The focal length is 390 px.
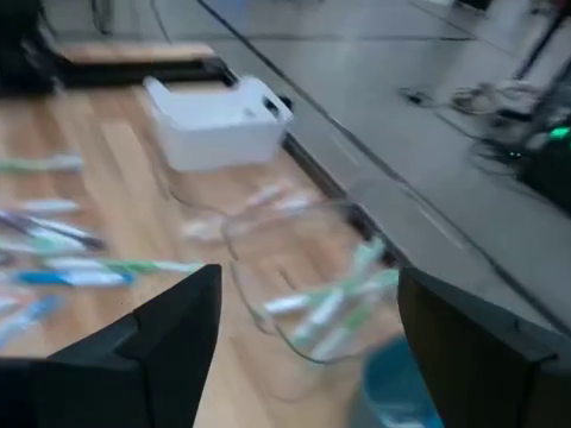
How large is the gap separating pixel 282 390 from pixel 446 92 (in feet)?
11.65

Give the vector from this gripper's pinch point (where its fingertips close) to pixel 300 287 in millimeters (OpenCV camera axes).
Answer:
(10, 70, 362)

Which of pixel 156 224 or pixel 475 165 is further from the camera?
pixel 475 165

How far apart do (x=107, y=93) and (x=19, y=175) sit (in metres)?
0.25

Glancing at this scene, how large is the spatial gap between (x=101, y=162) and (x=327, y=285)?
1.173ft

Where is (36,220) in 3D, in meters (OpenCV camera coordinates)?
(-0.290, 0.008, 0.439)

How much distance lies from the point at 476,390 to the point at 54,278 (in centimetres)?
42.4

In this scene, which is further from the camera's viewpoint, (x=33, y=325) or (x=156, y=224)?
(x=156, y=224)

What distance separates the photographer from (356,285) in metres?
0.49

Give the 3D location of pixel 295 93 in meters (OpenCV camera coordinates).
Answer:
(0.071, -0.859, 2.757)

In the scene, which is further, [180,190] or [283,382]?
[180,190]

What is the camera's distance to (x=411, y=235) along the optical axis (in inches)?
22.43

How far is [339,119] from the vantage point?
260.5 cm

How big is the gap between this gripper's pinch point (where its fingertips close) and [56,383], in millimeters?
78

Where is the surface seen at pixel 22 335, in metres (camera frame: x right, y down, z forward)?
(-0.241, 0.112, 0.344)

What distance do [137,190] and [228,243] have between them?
0.485ft

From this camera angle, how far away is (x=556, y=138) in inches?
92.62

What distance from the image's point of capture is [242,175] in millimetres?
600

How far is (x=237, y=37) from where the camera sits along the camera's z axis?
3.25 m

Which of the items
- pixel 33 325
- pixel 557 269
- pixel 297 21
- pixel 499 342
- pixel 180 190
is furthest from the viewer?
pixel 297 21

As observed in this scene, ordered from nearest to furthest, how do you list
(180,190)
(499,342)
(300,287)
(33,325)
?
(499,342)
(33,325)
(300,287)
(180,190)

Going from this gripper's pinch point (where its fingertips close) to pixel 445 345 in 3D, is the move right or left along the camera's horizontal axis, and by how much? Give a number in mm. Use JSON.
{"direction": "right", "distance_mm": 26}

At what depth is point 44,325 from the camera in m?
0.36

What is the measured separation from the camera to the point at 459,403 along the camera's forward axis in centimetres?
7.8

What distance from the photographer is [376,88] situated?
3163 millimetres

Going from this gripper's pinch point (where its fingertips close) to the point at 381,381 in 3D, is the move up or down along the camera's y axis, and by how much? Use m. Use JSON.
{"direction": "down", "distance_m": 0.143}

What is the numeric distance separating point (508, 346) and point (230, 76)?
81.1 cm
